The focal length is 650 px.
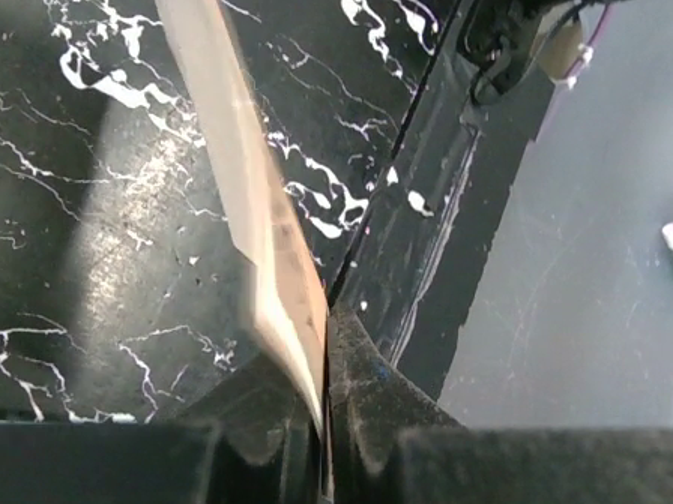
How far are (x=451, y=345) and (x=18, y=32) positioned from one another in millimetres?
361

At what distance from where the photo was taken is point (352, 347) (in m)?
0.111

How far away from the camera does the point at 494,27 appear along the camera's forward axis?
1.736 feet

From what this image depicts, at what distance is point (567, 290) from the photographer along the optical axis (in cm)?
59.2

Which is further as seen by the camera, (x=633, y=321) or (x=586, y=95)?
(x=633, y=321)

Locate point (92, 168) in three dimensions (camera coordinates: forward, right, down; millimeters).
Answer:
(351, -133, -45)

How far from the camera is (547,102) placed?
57.9cm

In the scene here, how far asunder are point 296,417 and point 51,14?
0.328 metres

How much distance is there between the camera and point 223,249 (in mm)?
396

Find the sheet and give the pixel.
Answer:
(229, 119)

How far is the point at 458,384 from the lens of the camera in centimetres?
51.1

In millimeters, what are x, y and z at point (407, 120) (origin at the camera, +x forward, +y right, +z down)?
(487, 54, -99)

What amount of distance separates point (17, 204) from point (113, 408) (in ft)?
0.396

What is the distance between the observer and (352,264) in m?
0.453

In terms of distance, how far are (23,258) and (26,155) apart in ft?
0.176

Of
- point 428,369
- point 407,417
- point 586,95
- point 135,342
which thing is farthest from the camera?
point 586,95

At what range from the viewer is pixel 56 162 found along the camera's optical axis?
0.341m

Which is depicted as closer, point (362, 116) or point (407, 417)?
point (407, 417)
